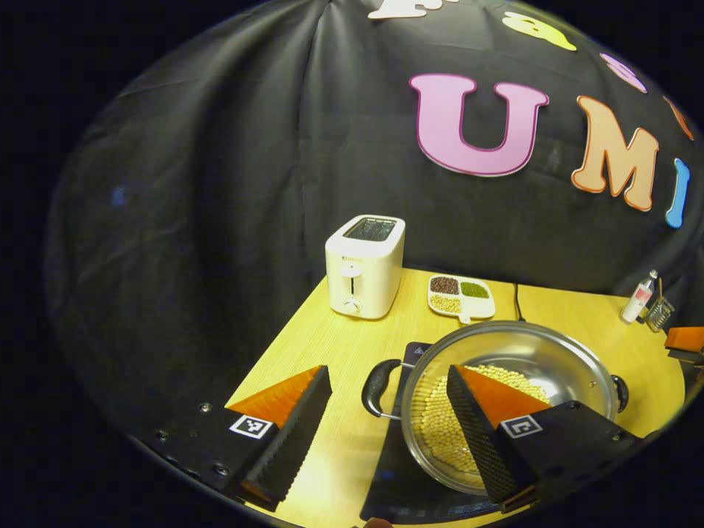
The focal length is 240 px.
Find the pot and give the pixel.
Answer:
[441,422]

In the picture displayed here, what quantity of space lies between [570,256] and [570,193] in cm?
20.4

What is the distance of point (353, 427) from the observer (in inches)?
9.23

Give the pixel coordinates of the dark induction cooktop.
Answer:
(407, 477)

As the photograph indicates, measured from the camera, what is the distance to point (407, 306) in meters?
0.47

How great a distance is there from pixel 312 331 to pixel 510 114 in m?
0.65

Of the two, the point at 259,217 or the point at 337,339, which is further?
the point at 259,217

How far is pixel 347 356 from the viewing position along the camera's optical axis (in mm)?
353

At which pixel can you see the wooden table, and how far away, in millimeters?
(330,352), 362 millimeters

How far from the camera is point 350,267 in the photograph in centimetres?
38.8

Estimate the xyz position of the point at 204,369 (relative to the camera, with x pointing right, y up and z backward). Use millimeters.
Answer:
(-403, -301, -466)

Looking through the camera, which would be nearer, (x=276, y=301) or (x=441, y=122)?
(x=441, y=122)

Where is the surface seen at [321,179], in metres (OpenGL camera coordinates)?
(-0.083, 0.241, -0.555)

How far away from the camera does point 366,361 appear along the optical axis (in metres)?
0.34

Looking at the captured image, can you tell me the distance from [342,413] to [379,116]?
0.65 metres

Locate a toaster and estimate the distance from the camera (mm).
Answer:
[364,265], 379 mm

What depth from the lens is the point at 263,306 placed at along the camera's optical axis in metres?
0.61

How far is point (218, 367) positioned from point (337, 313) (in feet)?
1.35

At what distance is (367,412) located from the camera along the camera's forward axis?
256 mm

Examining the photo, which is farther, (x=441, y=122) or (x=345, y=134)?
(x=345, y=134)

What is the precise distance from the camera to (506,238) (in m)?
0.48

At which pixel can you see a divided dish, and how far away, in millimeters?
(460, 297), 478 millimeters
